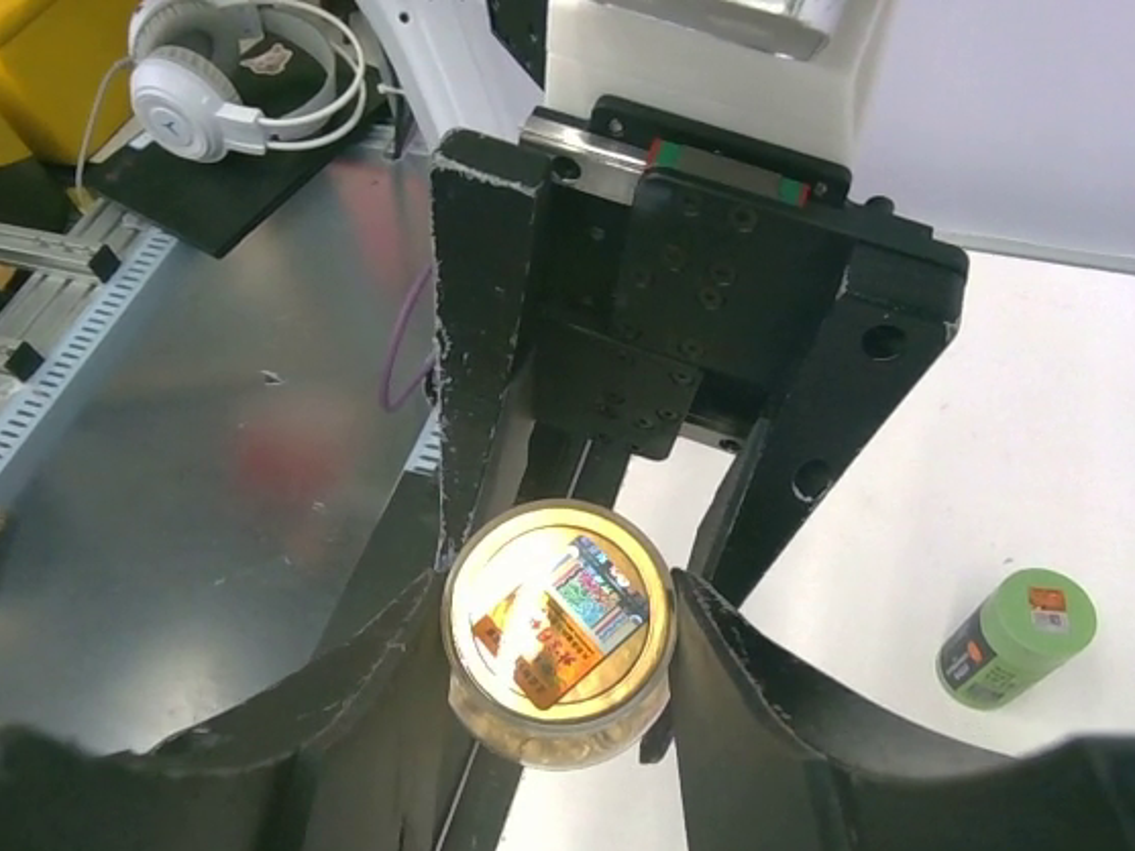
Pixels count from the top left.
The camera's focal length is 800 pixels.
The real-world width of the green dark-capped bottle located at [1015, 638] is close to 1.9 inches.
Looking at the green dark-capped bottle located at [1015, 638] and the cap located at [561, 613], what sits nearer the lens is the cap.
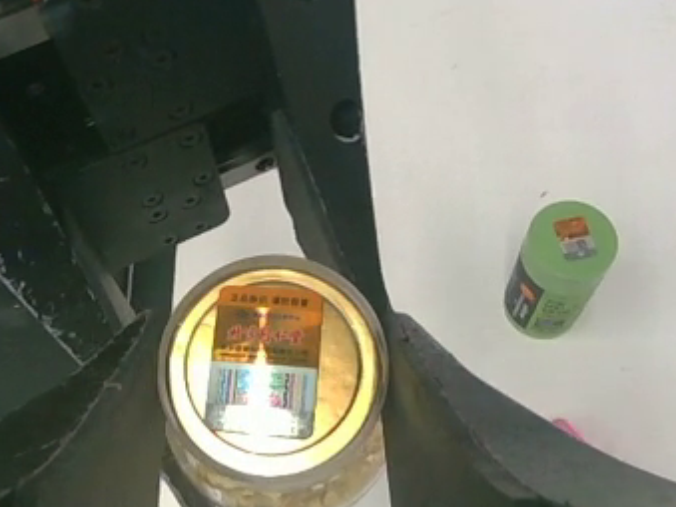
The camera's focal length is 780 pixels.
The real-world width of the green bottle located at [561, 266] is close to 1.9 inches.
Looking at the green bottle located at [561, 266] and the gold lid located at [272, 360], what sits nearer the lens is the gold lid.
